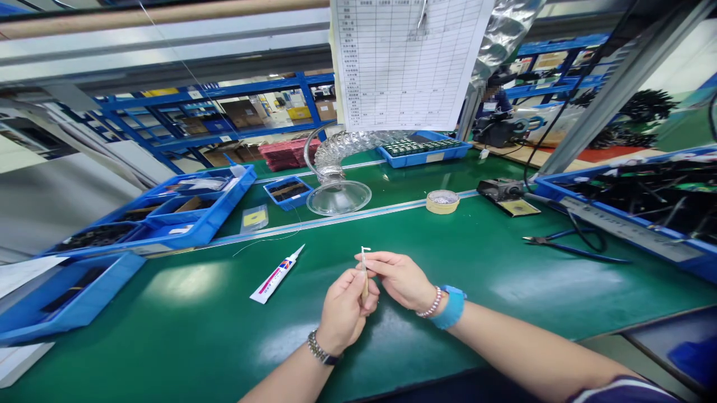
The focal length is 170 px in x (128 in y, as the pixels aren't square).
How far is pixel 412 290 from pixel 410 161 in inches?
26.70

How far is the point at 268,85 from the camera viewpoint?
5.268 ft

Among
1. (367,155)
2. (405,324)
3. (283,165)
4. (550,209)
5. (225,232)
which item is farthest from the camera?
(367,155)

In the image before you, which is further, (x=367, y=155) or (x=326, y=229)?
(x=367, y=155)

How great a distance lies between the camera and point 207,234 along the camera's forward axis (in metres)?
0.50

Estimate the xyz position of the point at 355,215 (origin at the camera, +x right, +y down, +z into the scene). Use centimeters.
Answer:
(-1.8, 5.0, 53.5)

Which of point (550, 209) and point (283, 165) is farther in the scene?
point (283, 165)

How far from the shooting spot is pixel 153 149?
2145 mm

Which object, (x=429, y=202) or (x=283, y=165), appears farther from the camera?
(x=283, y=165)

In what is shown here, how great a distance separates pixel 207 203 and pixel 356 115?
697mm

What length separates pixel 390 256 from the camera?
0.27m

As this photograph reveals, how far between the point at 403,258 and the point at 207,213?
570 mm

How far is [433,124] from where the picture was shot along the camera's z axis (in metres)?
0.33

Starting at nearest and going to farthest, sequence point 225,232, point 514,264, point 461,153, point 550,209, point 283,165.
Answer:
point 514,264
point 550,209
point 225,232
point 461,153
point 283,165

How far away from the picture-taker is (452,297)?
231mm

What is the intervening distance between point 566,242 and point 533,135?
0.77m

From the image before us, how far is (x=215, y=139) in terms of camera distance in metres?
2.07

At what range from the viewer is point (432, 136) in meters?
1.01

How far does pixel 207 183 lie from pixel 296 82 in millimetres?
1745

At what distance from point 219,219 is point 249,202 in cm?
15.3

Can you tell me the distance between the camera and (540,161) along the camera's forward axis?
0.69 m

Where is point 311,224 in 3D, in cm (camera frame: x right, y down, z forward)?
(-14.9, 8.7, 52.0)

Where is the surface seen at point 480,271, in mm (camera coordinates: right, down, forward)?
(235, 178, 344)
